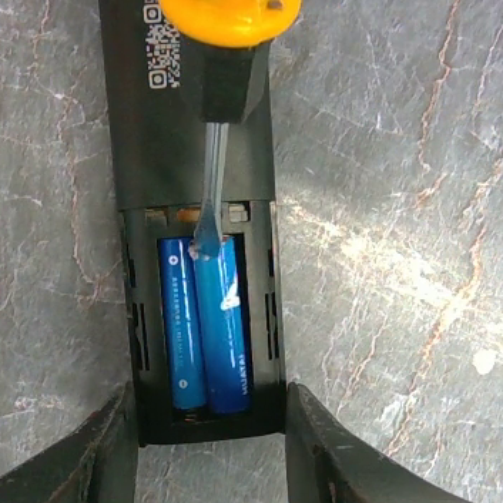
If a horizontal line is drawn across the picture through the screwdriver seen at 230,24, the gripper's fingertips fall below it.
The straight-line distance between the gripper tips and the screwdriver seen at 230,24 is 98 millimeters.
